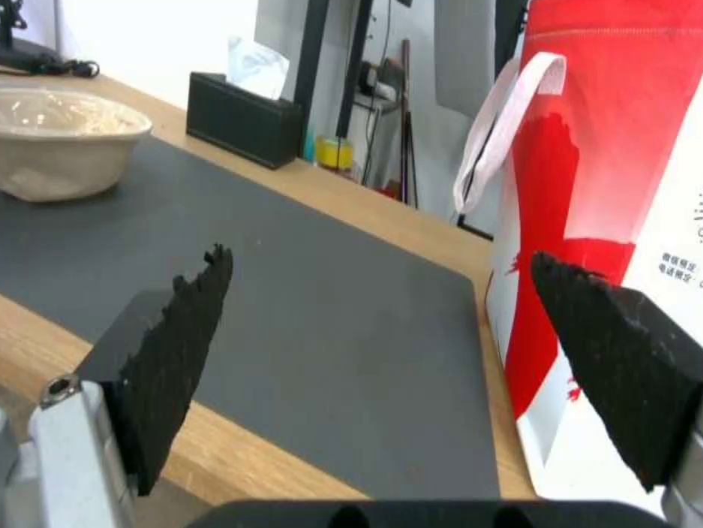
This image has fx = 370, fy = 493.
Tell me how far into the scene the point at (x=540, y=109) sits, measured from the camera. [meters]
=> 0.308
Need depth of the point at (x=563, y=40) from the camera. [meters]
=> 0.282
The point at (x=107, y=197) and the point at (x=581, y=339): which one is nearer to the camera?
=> point at (x=581, y=339)
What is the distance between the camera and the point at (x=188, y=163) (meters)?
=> 0.617
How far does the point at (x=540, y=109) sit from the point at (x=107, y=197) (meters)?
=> 0.494
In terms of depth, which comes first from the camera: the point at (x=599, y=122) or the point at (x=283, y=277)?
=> point at (x=599, y=122)
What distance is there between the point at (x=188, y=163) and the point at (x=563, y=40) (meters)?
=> 0.556
